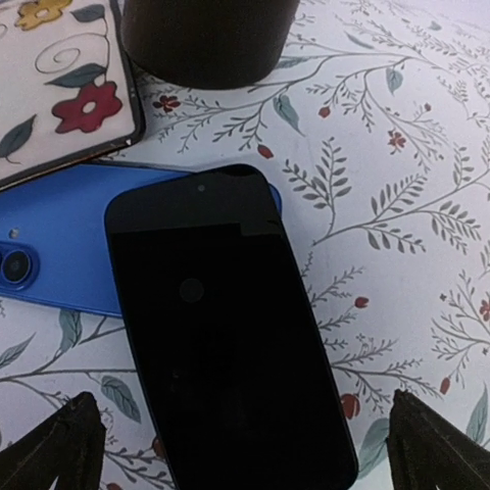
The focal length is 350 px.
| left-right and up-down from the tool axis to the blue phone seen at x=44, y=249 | left 9.0 cm; up 2.4 cm |
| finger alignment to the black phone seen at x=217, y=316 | left 1.1 cm; up 0.5 cm |
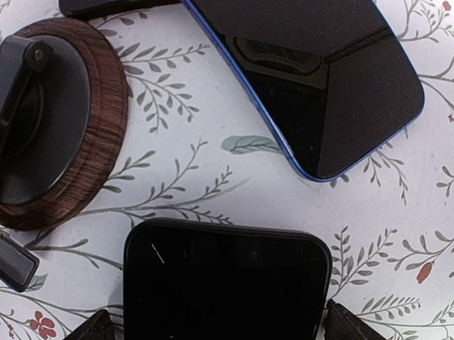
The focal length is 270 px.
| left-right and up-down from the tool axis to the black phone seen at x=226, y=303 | right 0.2 cm; up 1.3 cm |
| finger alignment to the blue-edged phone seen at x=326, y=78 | right 3.7 cm; up 8.6 cm |
